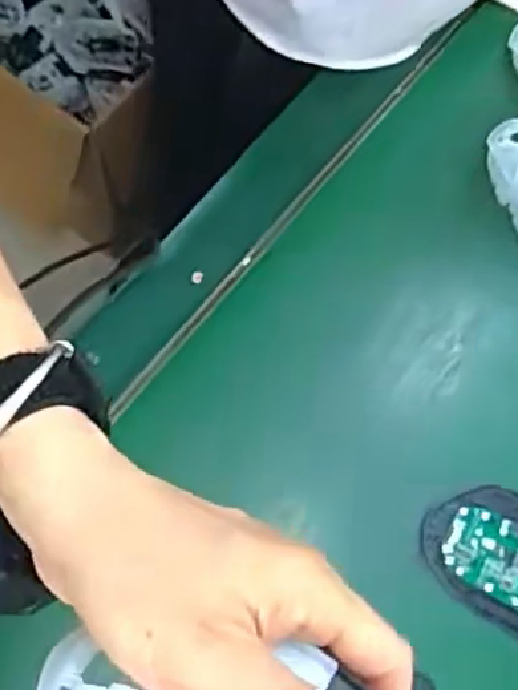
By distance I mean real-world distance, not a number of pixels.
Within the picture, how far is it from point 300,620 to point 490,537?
1.015 feet

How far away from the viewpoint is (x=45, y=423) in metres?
0.25

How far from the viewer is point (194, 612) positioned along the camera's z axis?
0.731 ft

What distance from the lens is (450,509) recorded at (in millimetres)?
526

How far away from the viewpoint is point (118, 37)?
1.12 metres

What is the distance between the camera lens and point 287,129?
612mm

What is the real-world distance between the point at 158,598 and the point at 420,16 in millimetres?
469

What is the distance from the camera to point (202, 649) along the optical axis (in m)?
0.22

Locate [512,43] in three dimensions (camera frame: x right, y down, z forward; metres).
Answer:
(0.178, -0.214, 0.624)

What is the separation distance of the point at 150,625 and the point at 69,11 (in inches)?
41.98

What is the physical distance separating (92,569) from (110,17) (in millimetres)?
1021

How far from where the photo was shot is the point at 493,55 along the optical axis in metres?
0.63

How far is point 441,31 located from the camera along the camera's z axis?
612 millimetres

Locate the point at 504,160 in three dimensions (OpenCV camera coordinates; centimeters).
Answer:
(16.3, -12.4, 58.9)

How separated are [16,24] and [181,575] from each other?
107.6 centimetres

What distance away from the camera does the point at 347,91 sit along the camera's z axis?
0.61 metres

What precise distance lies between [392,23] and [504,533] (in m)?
0.33

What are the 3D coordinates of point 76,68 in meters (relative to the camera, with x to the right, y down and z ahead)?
(-0.244, -0.366, 1.129)
